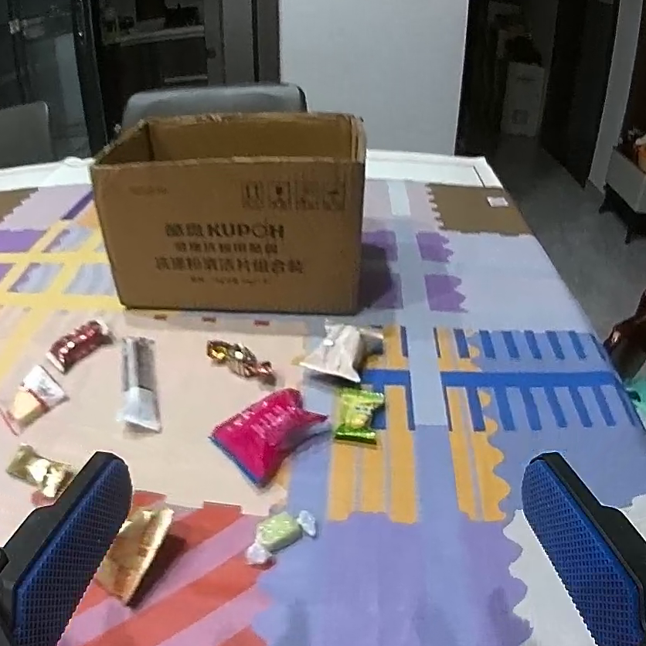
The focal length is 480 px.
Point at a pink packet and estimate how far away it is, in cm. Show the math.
Location: (257, 438)
Opposite edges: (246, 408), (290, 450)
Size in the image = √((290 - 246)² + (450 - 408)²) = 61 px
Real size ≈ 4.2 cm
Depth = focal length · real size / size in the image = 480 · 4.2 / 61 = 33.0 cm
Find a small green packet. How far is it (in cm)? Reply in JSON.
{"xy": [356, 403], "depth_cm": 34.5}
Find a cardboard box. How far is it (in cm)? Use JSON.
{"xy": [240, 212], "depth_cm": 37.5}
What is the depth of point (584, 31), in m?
2.429
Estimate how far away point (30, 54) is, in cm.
143.6
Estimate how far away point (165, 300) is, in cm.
43.6
